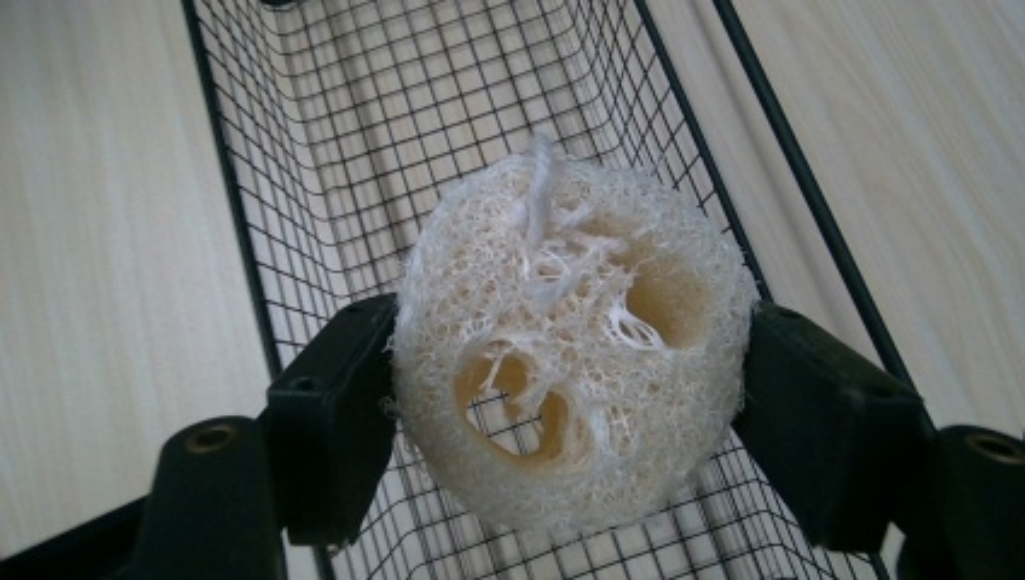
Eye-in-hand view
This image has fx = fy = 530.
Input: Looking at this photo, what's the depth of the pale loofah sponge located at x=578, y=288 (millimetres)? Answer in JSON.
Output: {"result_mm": 71}
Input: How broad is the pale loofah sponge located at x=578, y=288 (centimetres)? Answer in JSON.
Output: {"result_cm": 5.4}
